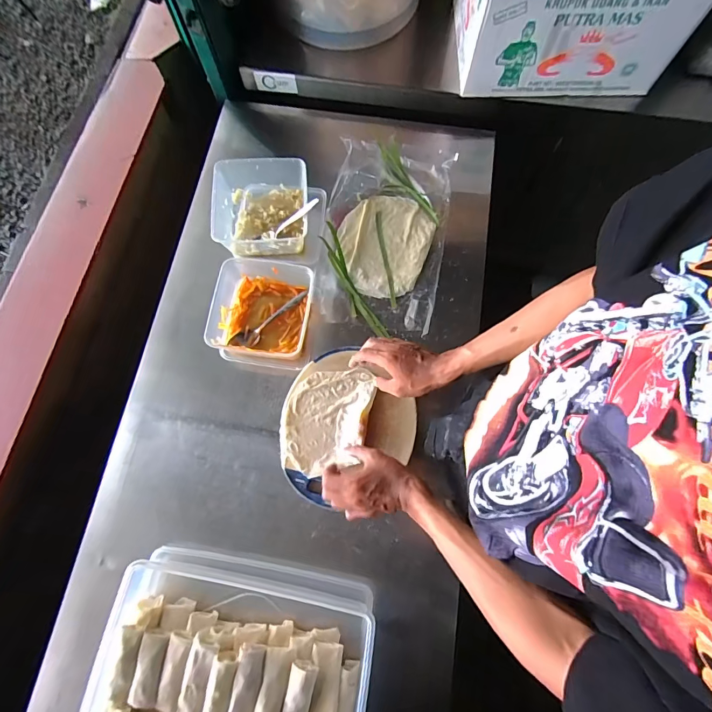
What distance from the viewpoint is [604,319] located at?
1.008 feet

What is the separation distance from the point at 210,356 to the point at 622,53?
0.926 meters

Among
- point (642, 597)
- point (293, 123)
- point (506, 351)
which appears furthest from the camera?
point (293, 123)

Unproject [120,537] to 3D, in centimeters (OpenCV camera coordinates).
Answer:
(-38.2, 29.4, 62.2)

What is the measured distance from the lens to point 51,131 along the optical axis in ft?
6.659

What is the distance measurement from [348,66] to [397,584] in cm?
104.7

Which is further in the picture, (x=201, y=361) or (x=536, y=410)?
(x=201, y=361)

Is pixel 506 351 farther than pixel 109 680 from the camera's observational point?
No

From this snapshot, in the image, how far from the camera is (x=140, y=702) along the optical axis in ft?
1.688

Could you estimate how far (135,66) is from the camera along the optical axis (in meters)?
0.876

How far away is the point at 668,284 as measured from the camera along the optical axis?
255mm

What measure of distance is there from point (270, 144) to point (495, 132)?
0.518 m

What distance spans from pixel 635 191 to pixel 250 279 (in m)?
0.577

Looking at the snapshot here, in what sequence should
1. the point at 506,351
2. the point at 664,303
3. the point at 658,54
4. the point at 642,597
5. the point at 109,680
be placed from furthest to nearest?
the point at 658,54
the point at 109,680
the point at 506,351
the point at 664,303
the point at 642,597

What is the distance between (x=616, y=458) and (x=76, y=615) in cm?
77.6

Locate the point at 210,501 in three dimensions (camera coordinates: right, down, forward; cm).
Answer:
(-23.9, 24.0, 63.1)

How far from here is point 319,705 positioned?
20.41 inches

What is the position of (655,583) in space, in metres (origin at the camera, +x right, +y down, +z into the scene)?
(0.152, 0.115, 0.195)

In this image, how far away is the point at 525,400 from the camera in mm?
383

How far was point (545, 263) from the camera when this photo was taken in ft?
3.643

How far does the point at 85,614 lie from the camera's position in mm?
601

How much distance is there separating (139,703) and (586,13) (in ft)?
4.070

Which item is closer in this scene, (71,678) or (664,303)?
(664,303)
